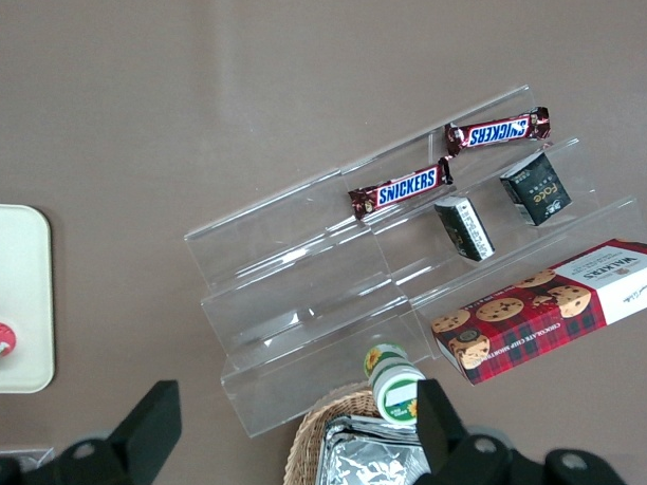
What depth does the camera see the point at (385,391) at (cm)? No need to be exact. 35 cm
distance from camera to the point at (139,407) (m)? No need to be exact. 0.12 m
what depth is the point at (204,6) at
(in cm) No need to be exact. 54 cm
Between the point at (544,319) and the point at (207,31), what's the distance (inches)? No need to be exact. 20 in
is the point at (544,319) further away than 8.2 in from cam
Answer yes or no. yes
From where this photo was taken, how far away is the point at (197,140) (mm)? 558 mm
